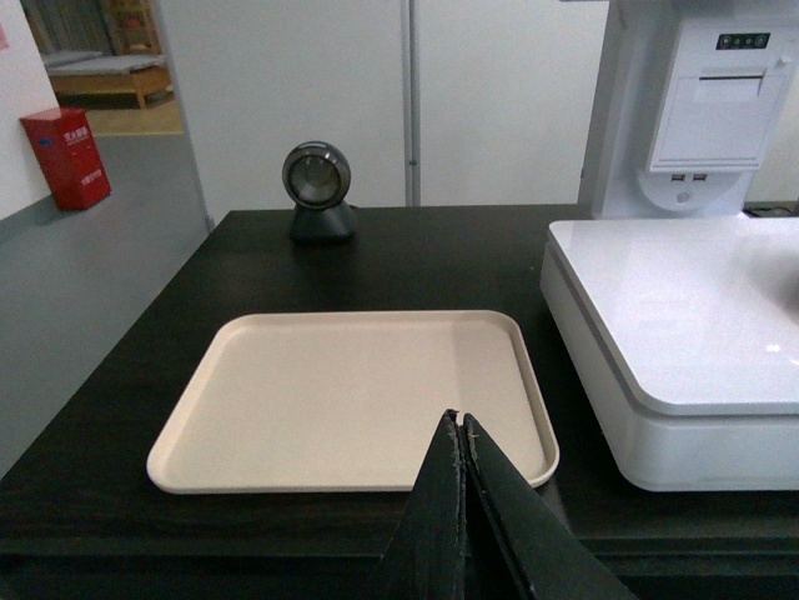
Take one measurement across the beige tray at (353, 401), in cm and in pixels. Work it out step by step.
Real size ≈ 30.1 cm
Endpoints: (178, 404), (541, 399)
Apparent size = √((541 - 178)² + (404 - 399)²) = 363 px
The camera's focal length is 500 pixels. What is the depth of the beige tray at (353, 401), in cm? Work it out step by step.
Depth = focal length · real size / apparent size = 500 · 30.1 / 363 = 41.5 cm
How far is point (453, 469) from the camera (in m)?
0.08
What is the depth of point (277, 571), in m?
0.33
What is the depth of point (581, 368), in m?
0.41
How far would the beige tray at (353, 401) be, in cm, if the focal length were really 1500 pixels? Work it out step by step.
Depth = focal length · real size / apparent size = 1500 · 30.1 / 363 = 124.4 cm
